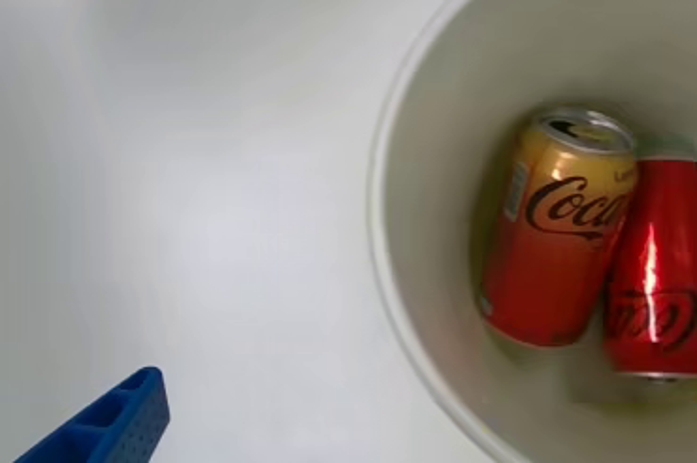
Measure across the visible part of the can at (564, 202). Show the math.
True span ≈ 12.2 cm
Opposite edges: (525, 343), (591, 109)
Apparent span = √((591 − 525)² + (343 − 109)²) = 243 px
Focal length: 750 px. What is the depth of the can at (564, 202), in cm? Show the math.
Depth = focal length × true span ÷ apparent span = 750 × 12.2 ÷ 243 = 37.7 cm
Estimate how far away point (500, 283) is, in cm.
37.5
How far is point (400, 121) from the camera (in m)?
0.259
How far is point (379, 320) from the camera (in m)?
0.468
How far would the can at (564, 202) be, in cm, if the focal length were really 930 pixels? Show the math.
Depth = focal length × true span ÷ apparent span = 930 × 12.2 ÷ 243 = 46.7 cm
